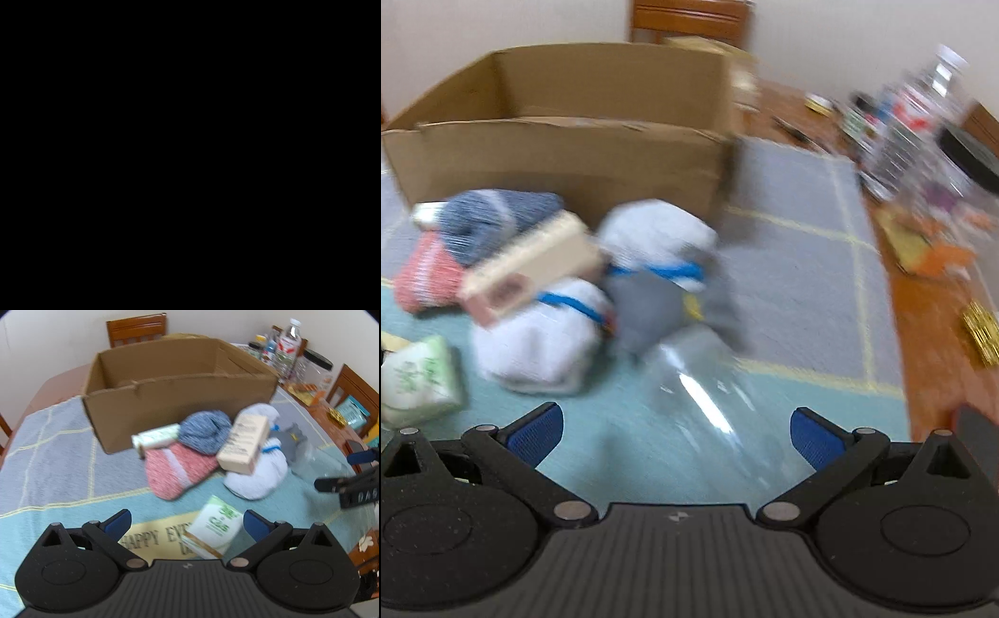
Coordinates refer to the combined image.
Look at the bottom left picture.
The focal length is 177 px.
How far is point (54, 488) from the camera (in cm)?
20.7
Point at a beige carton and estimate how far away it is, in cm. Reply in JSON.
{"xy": [244, 442], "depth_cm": 19.2}
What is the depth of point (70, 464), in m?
0.233
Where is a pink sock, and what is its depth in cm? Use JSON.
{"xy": [175, 470], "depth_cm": 19.6}
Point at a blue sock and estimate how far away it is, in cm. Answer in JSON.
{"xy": [203, 430], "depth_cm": 18.2}
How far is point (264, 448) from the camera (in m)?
0.203
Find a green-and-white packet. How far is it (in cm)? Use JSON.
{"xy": [215, 528], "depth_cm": 17.2}
